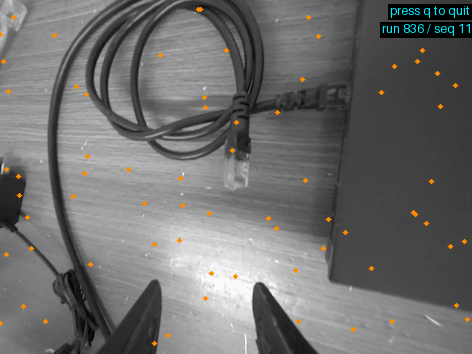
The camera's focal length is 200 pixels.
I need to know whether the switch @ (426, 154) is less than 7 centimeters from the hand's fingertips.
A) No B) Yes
A)
